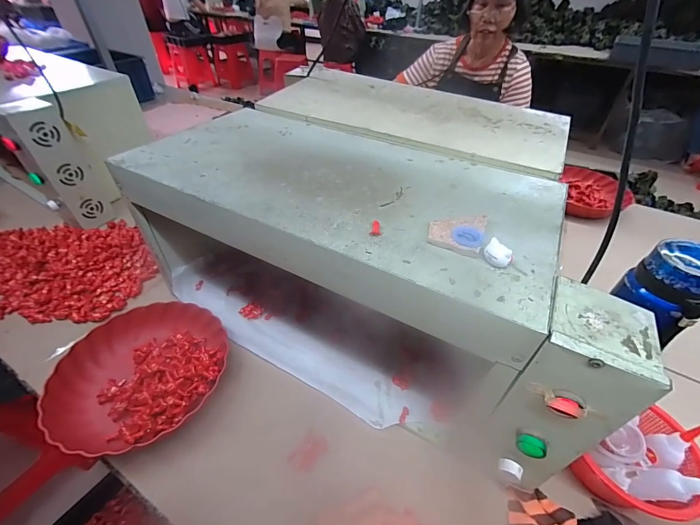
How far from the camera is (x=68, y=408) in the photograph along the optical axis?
453mm

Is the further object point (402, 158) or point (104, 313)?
point (104, 313)

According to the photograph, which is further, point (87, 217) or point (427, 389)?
point (87, 217)

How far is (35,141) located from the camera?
627mm

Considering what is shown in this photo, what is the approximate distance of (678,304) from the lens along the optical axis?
0.371 metres

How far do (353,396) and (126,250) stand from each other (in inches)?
23.24

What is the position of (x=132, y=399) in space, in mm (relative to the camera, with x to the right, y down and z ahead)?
(-308, 195, 458)

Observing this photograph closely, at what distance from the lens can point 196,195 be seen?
40.0cm

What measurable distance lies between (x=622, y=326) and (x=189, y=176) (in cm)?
49.6

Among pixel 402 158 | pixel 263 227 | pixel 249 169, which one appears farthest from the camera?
pixel 402 158

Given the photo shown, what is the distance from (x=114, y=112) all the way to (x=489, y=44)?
108.0 centimetres

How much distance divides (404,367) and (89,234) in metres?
0.758

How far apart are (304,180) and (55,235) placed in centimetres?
66.9

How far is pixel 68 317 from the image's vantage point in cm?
59.1

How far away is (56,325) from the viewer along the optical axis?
0.586m

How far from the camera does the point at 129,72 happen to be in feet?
4.309

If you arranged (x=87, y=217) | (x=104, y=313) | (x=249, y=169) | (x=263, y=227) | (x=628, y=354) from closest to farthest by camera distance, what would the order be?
(x=628, y=354) < (x=263, y=227) < (x=249, y=169) < (x=104, y=313) < (x=87, y=217)

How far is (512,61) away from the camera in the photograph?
1.069m

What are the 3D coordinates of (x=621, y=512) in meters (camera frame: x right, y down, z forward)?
(0.342, 0.315, 0.408)

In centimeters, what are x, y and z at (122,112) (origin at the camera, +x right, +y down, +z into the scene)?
(-55.8, -36.9, 79.5)

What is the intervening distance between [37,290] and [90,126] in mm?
375

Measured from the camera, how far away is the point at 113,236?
0.755m

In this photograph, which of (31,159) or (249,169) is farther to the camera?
(31,159)
